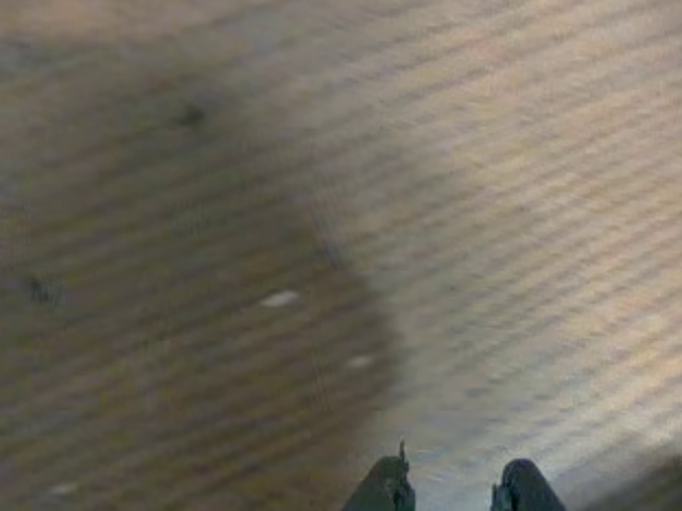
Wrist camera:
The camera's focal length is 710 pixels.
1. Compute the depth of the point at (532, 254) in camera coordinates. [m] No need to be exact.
0.13 m.
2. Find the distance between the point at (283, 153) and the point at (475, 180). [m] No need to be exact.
0.04 m.
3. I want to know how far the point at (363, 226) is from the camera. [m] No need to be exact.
0.13 m.
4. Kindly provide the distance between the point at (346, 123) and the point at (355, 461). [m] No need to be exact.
0.06 m.
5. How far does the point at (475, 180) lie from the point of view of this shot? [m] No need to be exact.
0.14 m.
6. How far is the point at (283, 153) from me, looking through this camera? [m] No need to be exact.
0.13 m.
